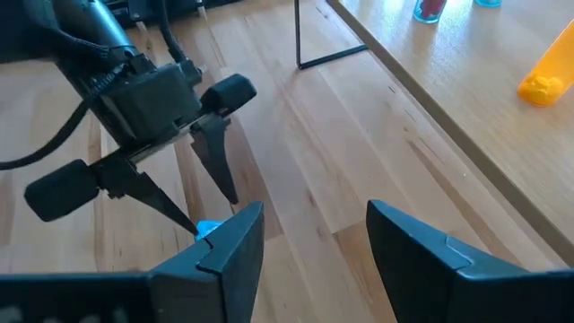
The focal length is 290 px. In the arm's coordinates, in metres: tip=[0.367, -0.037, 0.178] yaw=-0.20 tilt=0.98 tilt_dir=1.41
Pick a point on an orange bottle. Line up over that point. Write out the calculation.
Orange bottle: pixel (547, 83)
Going straight down, the gripper lands at: (315, 302)
Offset right in the image ≈ 0.147 m
Offset up in the image ≈ 0.096 m
Image right, in the arm's axes = (cos(yaw), sin(yaw)) = (cos(-0.20), sin(-0.20)) = (0.980, -0.199)
Image up, in the arm's axes = (-sin(yaw), cos(yaw)) = (0.199, 0.980)
Move = offset right · image right + offset up · image up = 0.147 · (0.980, -0.199) + 0.096 · (0.199, 0.980) = (0.163, 0.065) m
Goal = tip + move = (0.367, -0.037) + (0.163, 0.065) = (0.530, 0.028) m
Length of the move = √(0.163² + 0.065²) = 0.175 m
Lined up already (within 0.02 m)? 0.175 ≥ 0.02, so no
